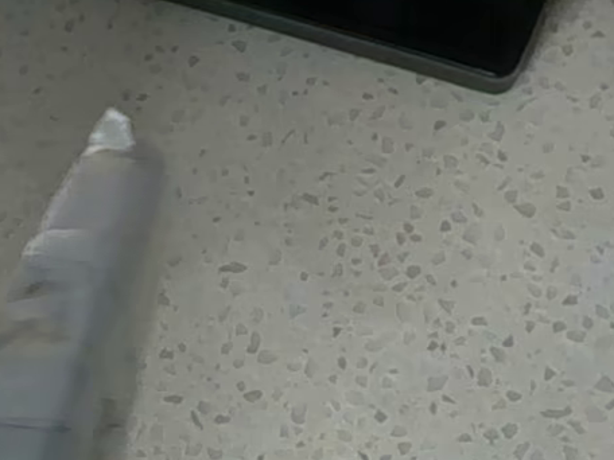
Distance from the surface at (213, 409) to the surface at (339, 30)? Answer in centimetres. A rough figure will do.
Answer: 10
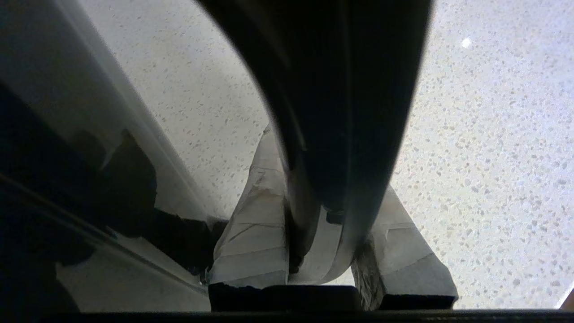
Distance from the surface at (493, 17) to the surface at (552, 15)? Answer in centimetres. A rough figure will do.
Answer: 5
